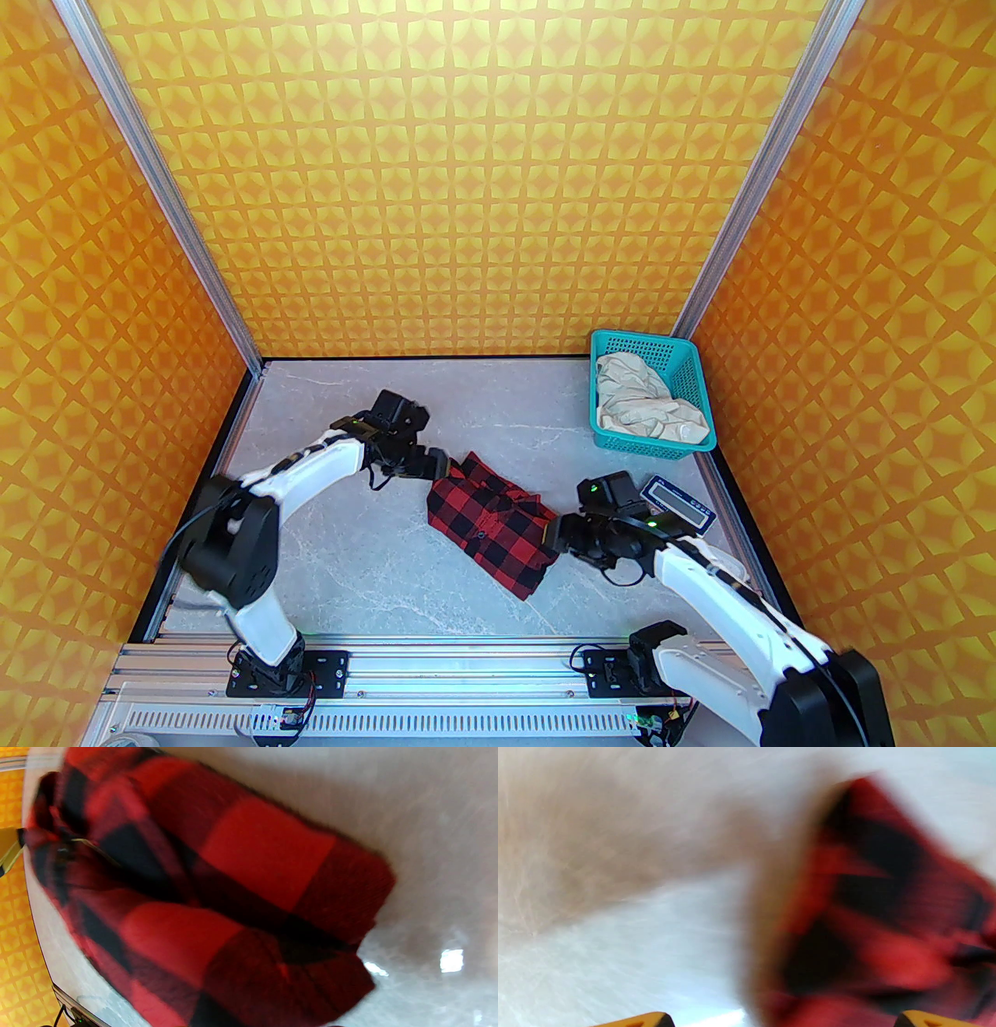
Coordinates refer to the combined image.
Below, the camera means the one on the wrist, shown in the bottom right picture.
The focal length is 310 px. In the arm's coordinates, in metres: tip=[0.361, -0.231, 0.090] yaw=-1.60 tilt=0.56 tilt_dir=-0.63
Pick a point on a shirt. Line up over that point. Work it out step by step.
Shirt: at (888, 921)
Where the gripper would land: (713, 950)
Error right in the image ~ 0.073 m
Error up in the image ~ 0.020 m
Image right, in the arm's axes = (cos(yaw), sin(yaw)) = (cos(-1.60), sin(-1.60)) = (-0.029, -1.000)
Image up, in the arm's axes = (-sin(yaw), cos(yaw)) = (1.000, -0.029)
Move = error right * image right + error up * image up = 0.073 * (-0.029, -1.000) + 0.020 * (1.000, -0.029) = (0.018, -0.074) m
New position = tip + move = (0.361, -0.231) + (0.018, -0.074) = (0.379, -0.305) m
Distance to move = sqrt(0.018**2 + (-0.074)**2) = 0.076 m
Already lined up (within 0.02 m)? 0.076 >= 0.02, so no
